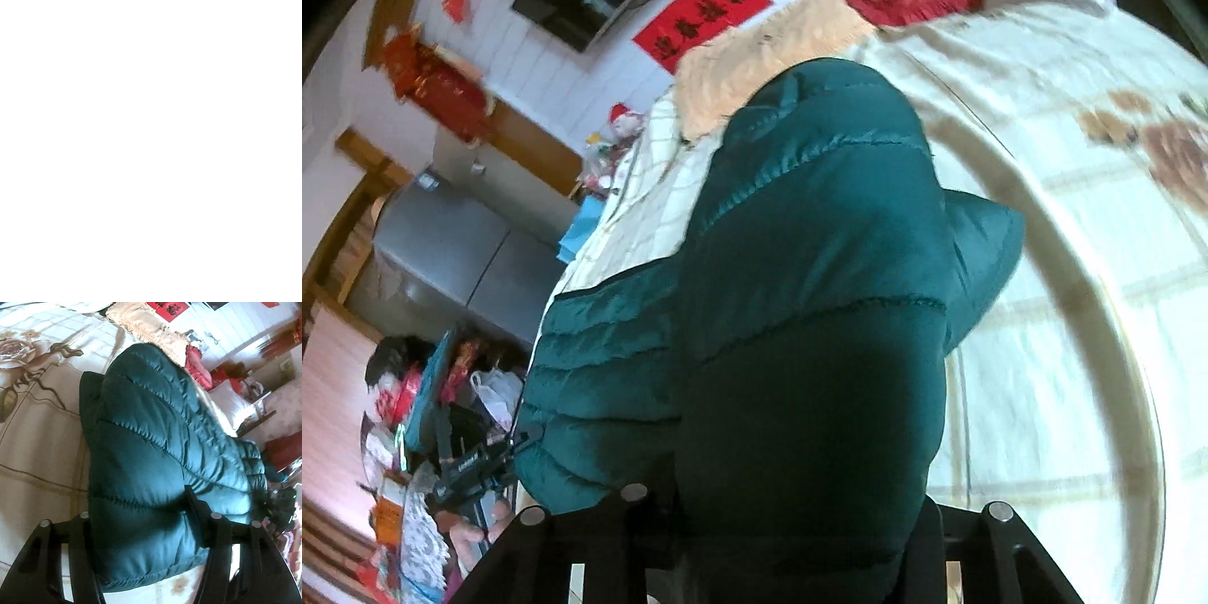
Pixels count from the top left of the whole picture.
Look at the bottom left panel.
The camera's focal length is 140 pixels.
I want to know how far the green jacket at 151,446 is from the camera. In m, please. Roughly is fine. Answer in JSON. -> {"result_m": 0.10}
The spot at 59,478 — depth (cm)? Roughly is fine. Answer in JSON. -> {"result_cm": 12}
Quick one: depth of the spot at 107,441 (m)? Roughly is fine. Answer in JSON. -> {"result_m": 0.08}
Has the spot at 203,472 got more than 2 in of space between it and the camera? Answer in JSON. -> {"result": true}
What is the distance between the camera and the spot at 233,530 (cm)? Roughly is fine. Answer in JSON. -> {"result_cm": 6}
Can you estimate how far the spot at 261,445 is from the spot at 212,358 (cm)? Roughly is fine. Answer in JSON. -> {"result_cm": 116}
